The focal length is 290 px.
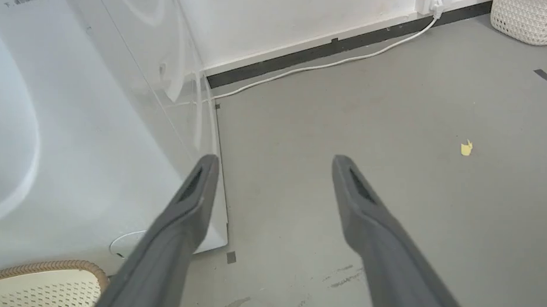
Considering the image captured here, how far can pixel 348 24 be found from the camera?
0.823 m

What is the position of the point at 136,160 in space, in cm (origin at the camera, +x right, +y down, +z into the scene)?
(-15.2, 0.8, 31.4)

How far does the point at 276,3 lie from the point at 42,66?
64.7cm

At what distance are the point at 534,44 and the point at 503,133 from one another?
0.383 meters

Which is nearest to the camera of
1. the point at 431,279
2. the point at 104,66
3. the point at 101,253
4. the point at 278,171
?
the point at 431,279

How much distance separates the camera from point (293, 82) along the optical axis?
84.3 cm

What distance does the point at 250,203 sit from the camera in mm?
593

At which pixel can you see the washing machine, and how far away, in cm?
[88, 115], 26.1 cm

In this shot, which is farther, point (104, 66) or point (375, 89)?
point (375, 89)

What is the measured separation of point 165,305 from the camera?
0.063 meters

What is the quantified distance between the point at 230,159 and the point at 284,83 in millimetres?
308

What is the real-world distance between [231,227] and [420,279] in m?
0.524

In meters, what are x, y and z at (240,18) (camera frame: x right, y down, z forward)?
(-0.090, -0.364, 0.761)

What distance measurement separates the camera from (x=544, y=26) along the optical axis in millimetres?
709

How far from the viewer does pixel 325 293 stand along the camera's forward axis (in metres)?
0.455

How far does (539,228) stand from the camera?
0.461m

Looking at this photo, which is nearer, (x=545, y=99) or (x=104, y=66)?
(x=104, y=66)

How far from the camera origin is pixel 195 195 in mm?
90
